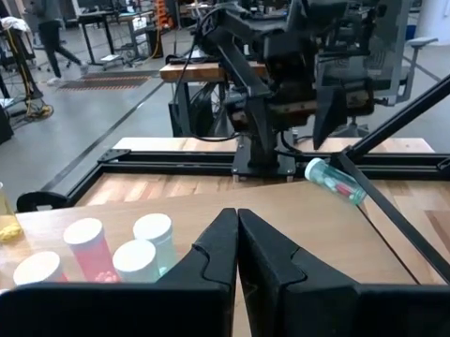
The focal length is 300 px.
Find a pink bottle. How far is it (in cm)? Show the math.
Location: (83, 233)
Edges: (76, 257), (108, 247)
Apparent size = sqrt((108 - 76)^2 + (257 - 247)^2) = 34 px
True size ≈ 2.2 cm
Depth = focal length * true size / apparent size = 300 * 2.2 / 34 = 19.4 cm
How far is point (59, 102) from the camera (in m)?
4.246
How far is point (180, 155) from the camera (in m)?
0.701
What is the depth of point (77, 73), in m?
5.475
